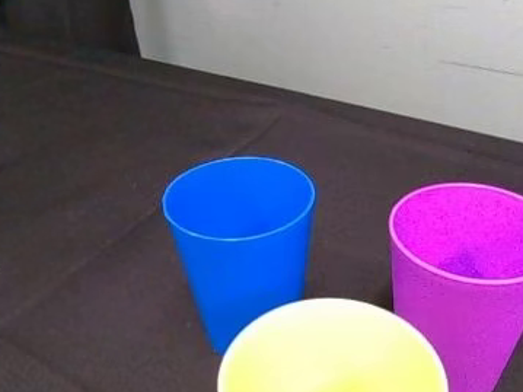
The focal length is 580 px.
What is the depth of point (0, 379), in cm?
26.9
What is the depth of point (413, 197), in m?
0.23
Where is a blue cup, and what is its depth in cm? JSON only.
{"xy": [238, 210], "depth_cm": 27.9}
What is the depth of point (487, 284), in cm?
19.0
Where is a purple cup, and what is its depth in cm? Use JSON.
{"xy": [477, 249], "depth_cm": 25.2}
